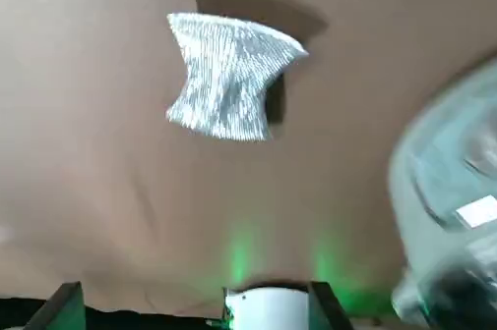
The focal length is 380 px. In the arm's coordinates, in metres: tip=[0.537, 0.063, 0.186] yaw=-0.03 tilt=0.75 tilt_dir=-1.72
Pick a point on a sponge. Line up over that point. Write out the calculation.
Sponge: pixel (229, 79)
Spot straight below the gripper: (233, 56)
Gap right in the picture ≈ -0.002 m
Gap up in the picture ≈ -0.020 m
Picture right, in the arm's axes = (cos(yaw), sin(yaw)) = (cos(-0.03), sin(-0.03)) = (1.000, -0.030)
Picture up, in the arm's axes = (-sin(yaw), cos(yaw)) = (0.030, 1.000)
Move = gap right · picture right + gap up · picture up = -0.002 · (1.000, -0.030) + (-0.020) · (0.030, 1.000) = (-0.003, -0.020) m
Goal = tip + move = (0.537, 0.063) + (-0.003, -0.020) = (0.534, 0.043) m
Length of the move = √((-0.003)² + (-0.020)²) = 0.02022 m
Lined up before the move (within 0.02 m)? 0.02022 ≥ 0.02, so no
